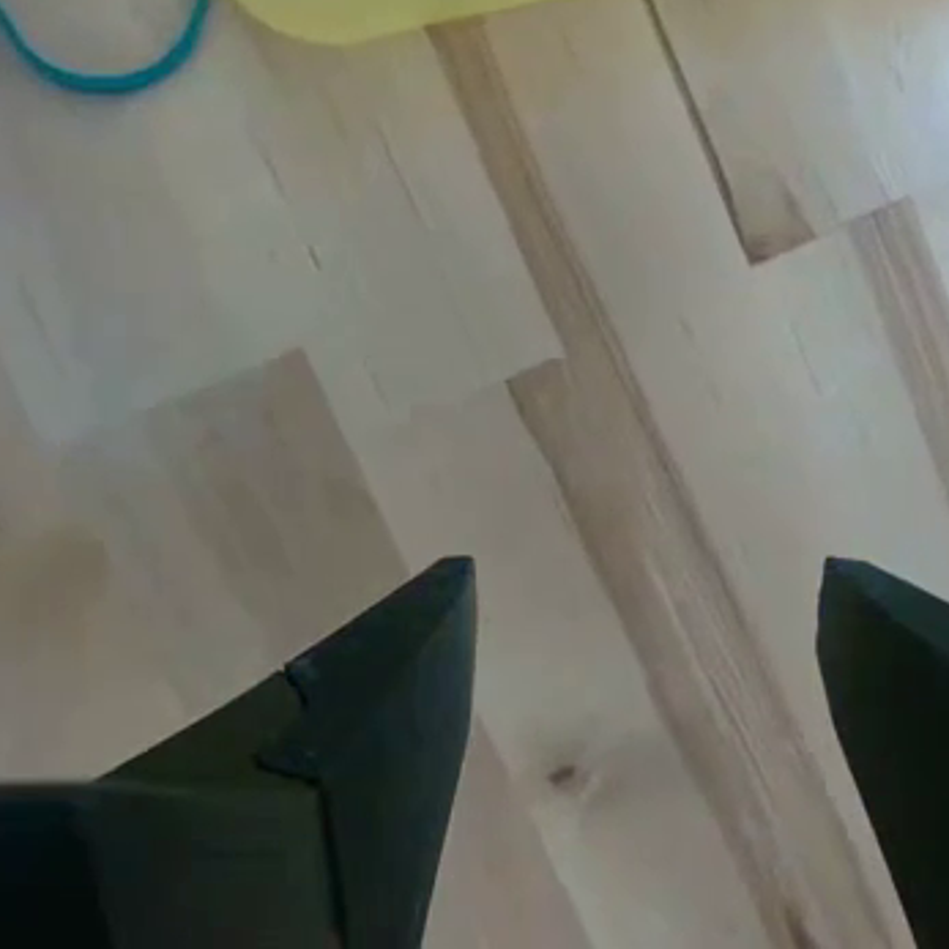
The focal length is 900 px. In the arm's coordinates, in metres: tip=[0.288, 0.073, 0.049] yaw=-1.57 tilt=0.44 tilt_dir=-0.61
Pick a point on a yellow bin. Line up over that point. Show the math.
Yellow bin: at (321, 17)
Spot straight below the gripper: (549, 553)
Offset right in the image ≈ -0.042 m
Offset up in the image ≈ 0.095 m
Image right, in the arm's axes = (cos(yaw), sin(yaw)) = (cos(-1.57), sin(-1.57)) = (0.001, -1.000)
Image up, in the arm's axes = (-sin(yaw), cos(yaw)) = (1.000, 0.001)
Move = offset right * image right + offset up * image up = -0.042 * (0.001, -1.000) + 0.095 * (1.000, 0.001) = (0.095, 0.042) m
New position = tip + move = (0.288, 0.073) + (0.095, 0.042) = (0.383, 0.115) m
Length of the move = sqrt(0.095^2 + 0.042^2) = 0.104 m
Already lined up (within 0.02 m)? 0.104 >= 0.02, so no
